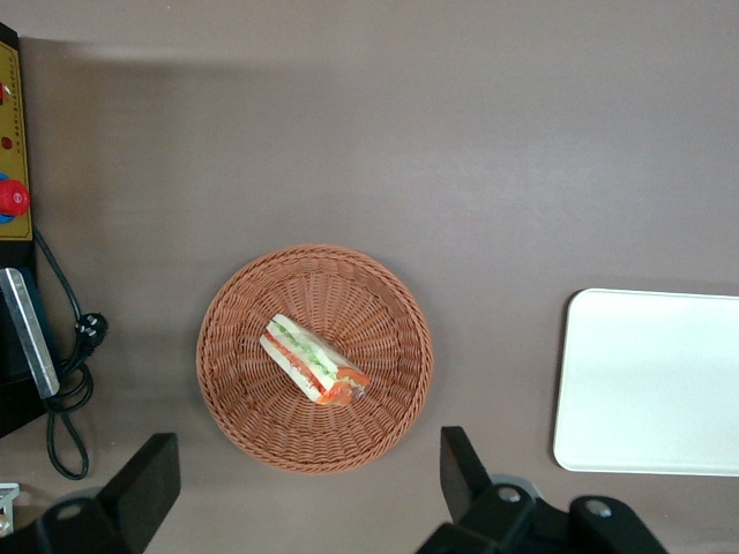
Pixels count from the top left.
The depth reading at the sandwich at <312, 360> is 50.9 cm.
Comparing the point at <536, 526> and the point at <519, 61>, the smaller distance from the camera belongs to the point at <536, 526>.
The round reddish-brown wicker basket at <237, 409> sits 58.1 cm from the camera.
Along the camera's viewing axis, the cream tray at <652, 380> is 63.8 cm out.
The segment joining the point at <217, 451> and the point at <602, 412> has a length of 54.8 cm.
